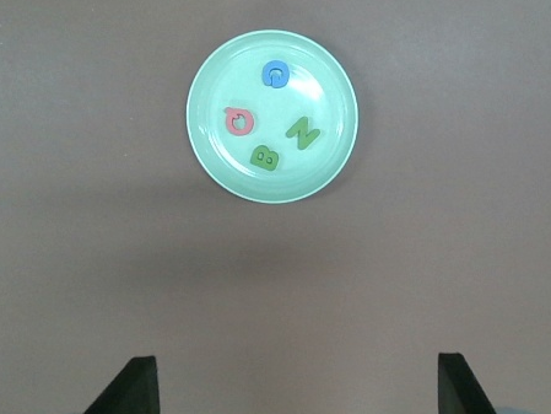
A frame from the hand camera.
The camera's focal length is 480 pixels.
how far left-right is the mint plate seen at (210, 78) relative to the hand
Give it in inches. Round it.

5 to the left

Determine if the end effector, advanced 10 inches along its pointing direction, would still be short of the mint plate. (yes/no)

Yes

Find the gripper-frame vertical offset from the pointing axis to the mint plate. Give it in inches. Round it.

6 up

